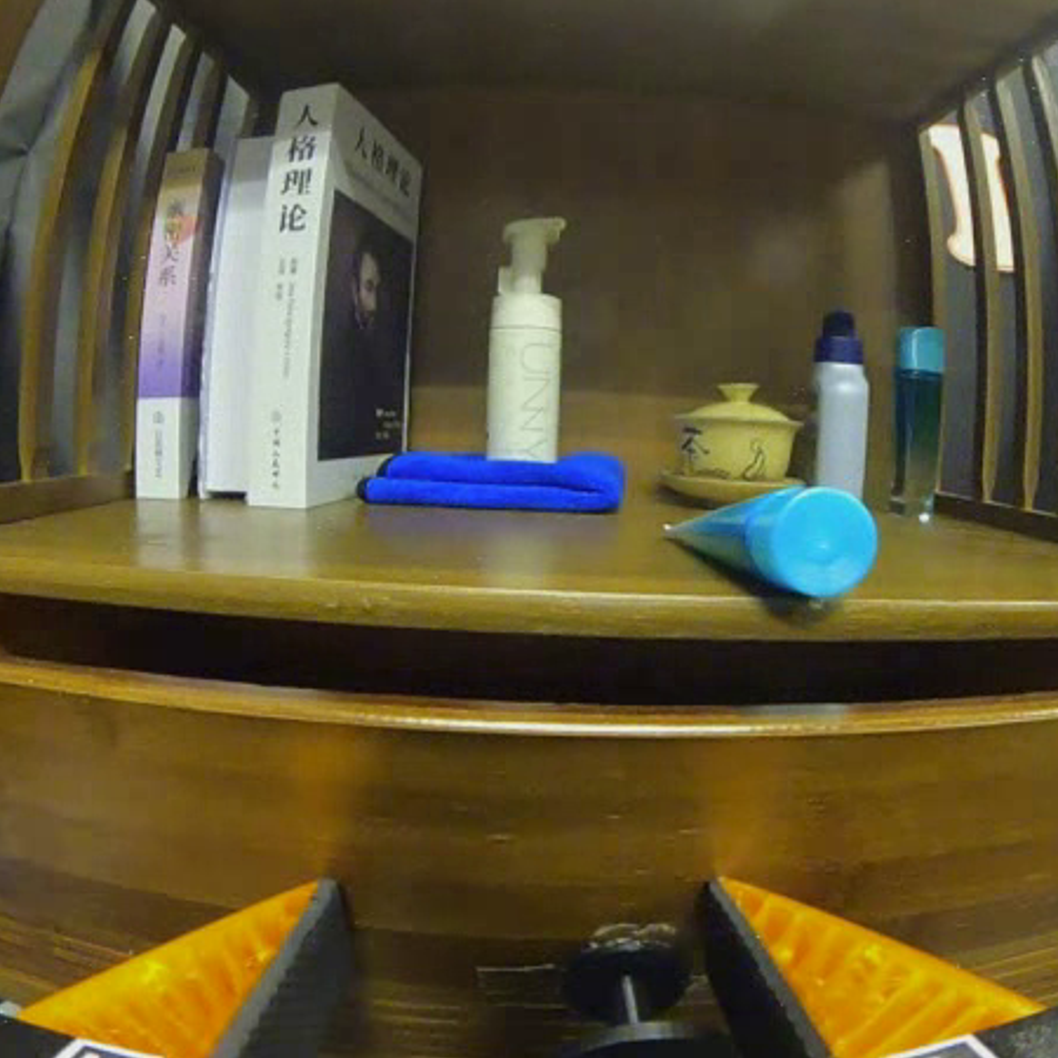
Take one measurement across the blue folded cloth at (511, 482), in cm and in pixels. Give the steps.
Physical size ≈ 13.5 cm
Opposite edges: (365, 481), (624, 484)
Size in the image = √((624 - 365)² + (484 - 481)²) = 259 px
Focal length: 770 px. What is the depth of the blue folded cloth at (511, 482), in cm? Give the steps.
Depth = focal length · physical size / size in the image = 770 · 13.5 / 259 = 40.1 cm
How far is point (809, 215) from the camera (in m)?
0.510
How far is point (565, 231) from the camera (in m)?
0.524
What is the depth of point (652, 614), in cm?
20.2
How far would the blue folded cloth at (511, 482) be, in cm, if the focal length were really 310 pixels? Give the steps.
Depth = focal length · physical size / size in the image = 310 · 13.5 / 259 = 16.2 cm
